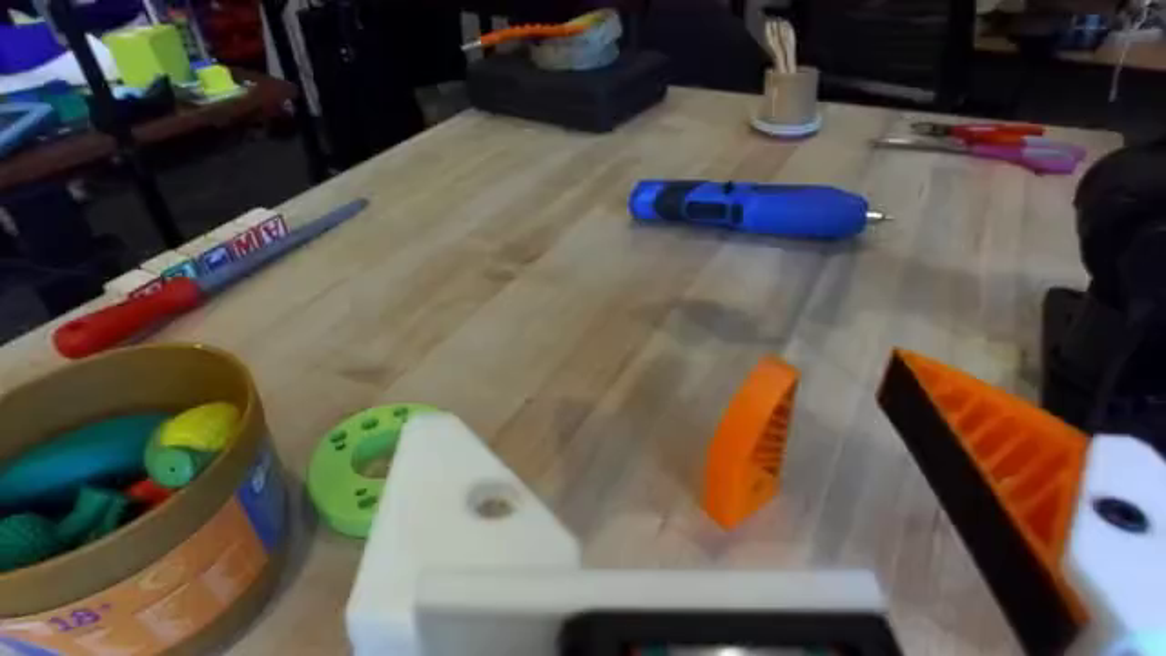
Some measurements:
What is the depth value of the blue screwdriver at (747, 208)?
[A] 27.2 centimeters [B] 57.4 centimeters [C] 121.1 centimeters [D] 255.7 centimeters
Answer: B
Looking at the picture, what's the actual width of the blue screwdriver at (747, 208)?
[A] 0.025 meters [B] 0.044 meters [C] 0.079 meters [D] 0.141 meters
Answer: B
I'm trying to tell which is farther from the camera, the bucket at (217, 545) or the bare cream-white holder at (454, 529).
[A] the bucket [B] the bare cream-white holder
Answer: A
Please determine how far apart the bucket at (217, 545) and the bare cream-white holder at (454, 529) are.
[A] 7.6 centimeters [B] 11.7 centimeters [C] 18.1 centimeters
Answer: C
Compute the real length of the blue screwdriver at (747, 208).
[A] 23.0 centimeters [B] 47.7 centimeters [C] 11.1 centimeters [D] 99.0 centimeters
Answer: A
